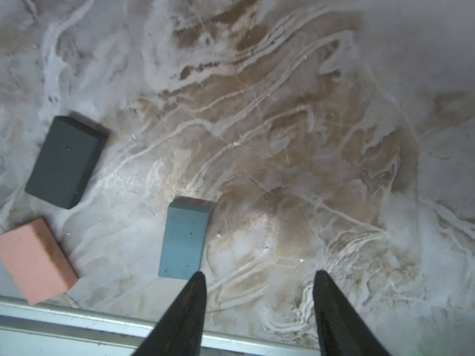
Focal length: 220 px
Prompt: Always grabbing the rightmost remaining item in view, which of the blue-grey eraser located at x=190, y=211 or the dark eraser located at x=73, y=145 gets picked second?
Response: The dark eraser.

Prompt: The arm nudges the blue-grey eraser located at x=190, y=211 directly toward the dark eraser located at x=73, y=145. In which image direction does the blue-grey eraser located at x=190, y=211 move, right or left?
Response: Left.

